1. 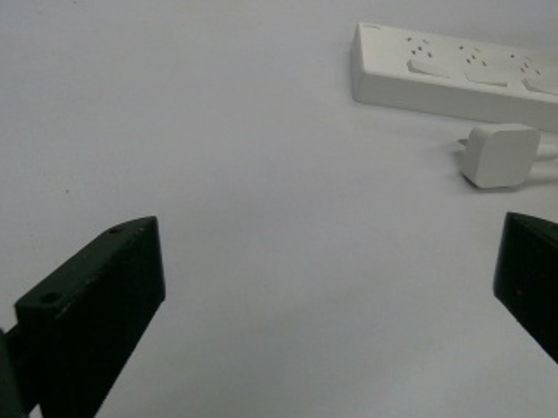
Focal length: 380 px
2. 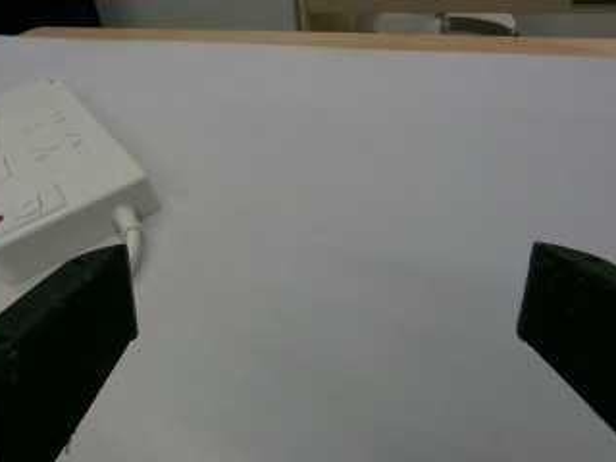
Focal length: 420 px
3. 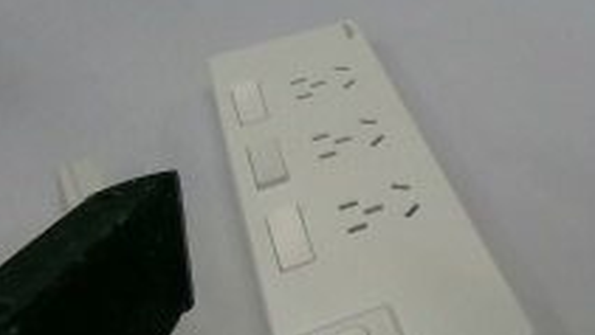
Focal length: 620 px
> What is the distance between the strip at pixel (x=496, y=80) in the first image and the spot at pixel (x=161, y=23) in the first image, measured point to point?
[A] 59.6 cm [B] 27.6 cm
[B]
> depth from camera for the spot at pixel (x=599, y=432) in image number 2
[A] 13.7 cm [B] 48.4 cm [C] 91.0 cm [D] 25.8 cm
[A]
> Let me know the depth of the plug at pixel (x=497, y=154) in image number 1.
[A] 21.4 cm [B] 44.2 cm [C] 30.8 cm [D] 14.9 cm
[A]
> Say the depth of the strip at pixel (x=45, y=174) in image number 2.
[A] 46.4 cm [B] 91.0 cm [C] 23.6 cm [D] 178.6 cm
[C]
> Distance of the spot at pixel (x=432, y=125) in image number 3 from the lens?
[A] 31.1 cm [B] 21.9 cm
[A]
